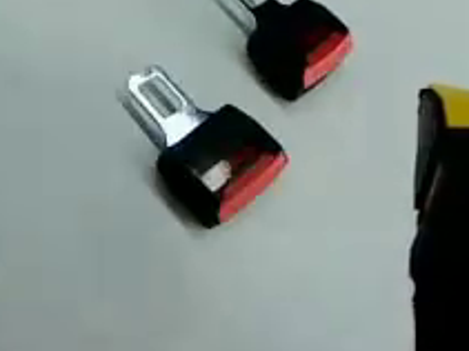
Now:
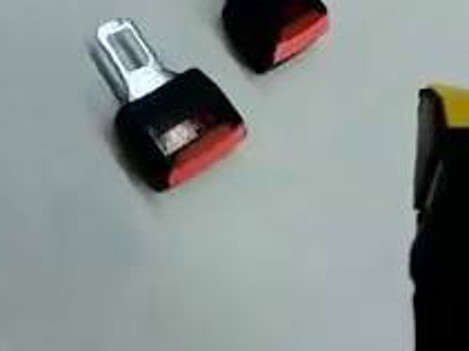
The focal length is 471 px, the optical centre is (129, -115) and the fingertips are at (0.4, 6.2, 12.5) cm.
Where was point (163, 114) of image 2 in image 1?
[203, 153]
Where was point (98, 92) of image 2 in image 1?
[137, 140]
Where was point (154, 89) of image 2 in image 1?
[190, 131]
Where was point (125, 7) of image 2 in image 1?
[152, 56]
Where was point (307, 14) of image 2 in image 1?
[330, 37]
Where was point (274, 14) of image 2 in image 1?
[298, 41]
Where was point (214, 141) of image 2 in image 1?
[257, 172]
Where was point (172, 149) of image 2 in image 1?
[218, 186]
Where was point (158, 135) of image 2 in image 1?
[201, 174]
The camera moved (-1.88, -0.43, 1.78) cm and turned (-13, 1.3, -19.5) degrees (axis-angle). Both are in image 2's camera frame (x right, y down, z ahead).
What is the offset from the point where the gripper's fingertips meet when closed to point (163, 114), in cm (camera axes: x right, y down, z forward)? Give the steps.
Match in image 1: (203, 153)
Lens distortion: too large to triangulate
Depth ≈ 19.4 cm
Right of the camera ≈ 1.5 cm
Down from the camera ≈ 10.3 cm
Offset = (right, down, depth) − fingertips = (1.5, 10.3, 19.4) − (0.4, 6.2, 12.5) = (1.1, 4.1, 6.9) cm
If I closed now, would that point be between the fingertips? no
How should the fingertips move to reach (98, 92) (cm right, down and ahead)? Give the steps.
Match in image 1: (137, 140)
Lens distortion: too large to triangulate
Depth ≈ 22.0 cm
Right of the camera ≈ -1.5 cm
Down from the camera ≈ 10.4 cm
Offset = (right, down, depth) − fingertips = (-1.5, 10.4, 22.0) − (0.4, 6.2, 12.5) = (-1.9, 4.2, 9.5) cm
If I closed now, would that point be between the fingertips? no
